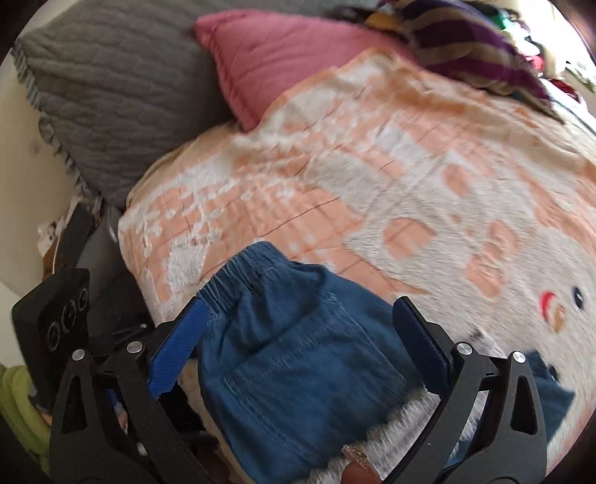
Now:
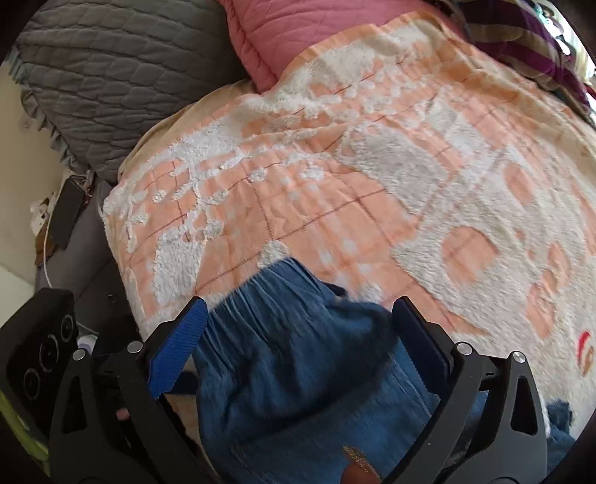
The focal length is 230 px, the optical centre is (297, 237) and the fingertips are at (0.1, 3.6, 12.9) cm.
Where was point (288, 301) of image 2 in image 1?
[261, 261]
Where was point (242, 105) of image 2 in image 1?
[232, 143]
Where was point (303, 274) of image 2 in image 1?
[273, 249]
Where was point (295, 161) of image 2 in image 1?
[273, 184]
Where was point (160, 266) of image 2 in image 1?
[173, 264]
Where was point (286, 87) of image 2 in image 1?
[265, 128]
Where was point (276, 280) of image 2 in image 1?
[255, 250]
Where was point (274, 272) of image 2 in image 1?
[254, 247]
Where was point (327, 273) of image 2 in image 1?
[295, 257]
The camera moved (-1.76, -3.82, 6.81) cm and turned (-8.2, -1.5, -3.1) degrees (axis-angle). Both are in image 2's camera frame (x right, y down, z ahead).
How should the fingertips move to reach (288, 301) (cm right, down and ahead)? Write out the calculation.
Same point in image 1: (261, 261)
Lens distortion: small
Corrected for the turn = (261, 261) rotated by (8.2, 1.5, 3.1) degrees = (267, 226)
Shift in y = 226 - 301 = -75 px
Pixels from centre = 226 - 237 = -11 px
Depth = (focal length * move down - pixels from centre * move ahead) / shift = (230 * (-3.82) - (-11) * 6.81) / (-75) = (-878.6 - (-74.91)) / (-75) = -803.69 / (-75) = 10.7 cm
Right of the camera = (x - centre x) * depth / focal length = (288 - 297) * 10.7 / 230 = -0.4 cm
Down from the camera = (y - centre y) * depth / focal length = (301 - 237) * 10.7 / 230 = 3.0 cm
From the fingertips = (right, down, depth) - fingertips = (-0.4, 3.0, 10.7) - (0.1, 3.6, 12.9) = (-0.5, -0.6, -2.2) cm
Is that point where the fingertips would close? maybe
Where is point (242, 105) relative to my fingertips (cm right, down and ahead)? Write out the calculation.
Same point in image 1: (232, 143)
Lens distortion: too large to triangulate
Depth by eye: about 25.6 cm
Right of the camera: about -7.1 cm
Down from the camera: about -17.2 cm
From the fingertips = (right, down, depth) - fingertips = (-7.1, -17.2, 25.6) - (0.1, 3.6, 12.9) = (-7.2, -20.8, 12.7) cm
Is that point where the fingertips would close? no
